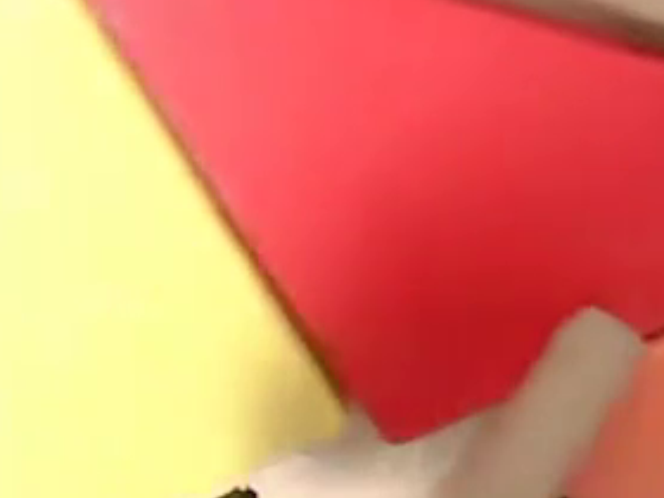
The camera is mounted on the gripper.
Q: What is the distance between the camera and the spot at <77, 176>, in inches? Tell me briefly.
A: In camera coordinates, the spot at <77, 176> has a depth of 4 inches.
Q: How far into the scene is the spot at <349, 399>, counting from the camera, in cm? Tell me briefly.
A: The spot at <349, 399> sits 13 centimeters from the camera.
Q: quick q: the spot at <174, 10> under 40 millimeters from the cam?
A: No
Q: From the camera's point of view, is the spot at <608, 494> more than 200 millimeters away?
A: No
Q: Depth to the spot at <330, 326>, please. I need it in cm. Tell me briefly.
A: From where the picture was taken, the spot at <330, 326> is about 12 centimeters away.
